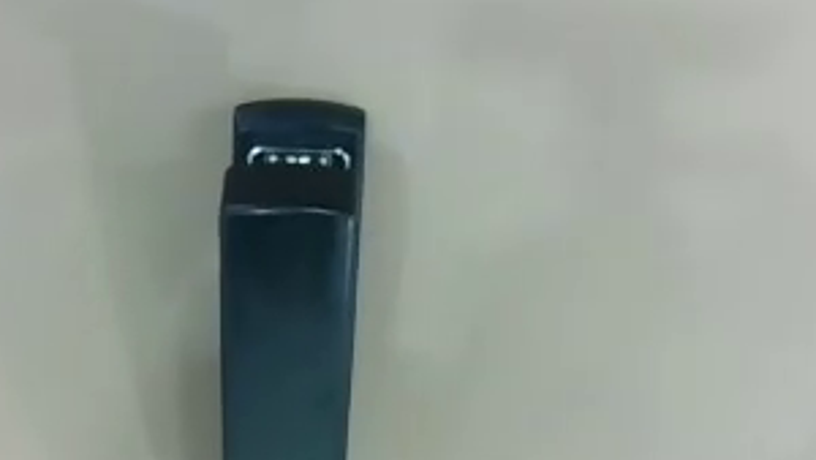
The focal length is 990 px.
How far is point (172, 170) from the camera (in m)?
0.249
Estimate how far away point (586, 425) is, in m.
0.265
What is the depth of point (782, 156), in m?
0.237
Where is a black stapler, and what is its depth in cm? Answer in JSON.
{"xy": [295, 178], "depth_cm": 19.9}
